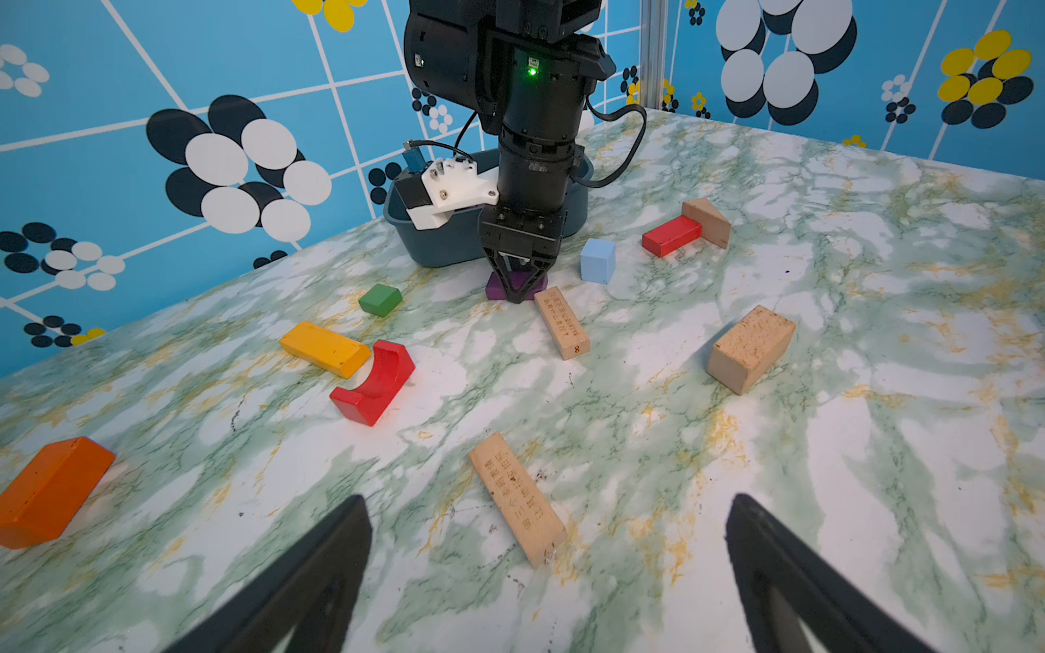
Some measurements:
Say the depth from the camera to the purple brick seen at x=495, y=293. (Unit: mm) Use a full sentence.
Seen from the camera, the purple brick seen at x=495, y=293 lies at a depth of 375 millimeters.
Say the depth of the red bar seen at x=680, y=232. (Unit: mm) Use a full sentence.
Seen from the camera, the red bar seen at x=680, y=232 lies at a depth of 397 millimeters.
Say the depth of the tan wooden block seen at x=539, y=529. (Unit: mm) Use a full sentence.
Seen from the camera, the tan wooden block seen at x=539, y=529 lies at a depth of 205 millimeters.
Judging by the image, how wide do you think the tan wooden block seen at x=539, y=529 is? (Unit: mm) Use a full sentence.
Side to side, the width of the tan wooden block seen at x=539, y=529 is about 24 millimeters.
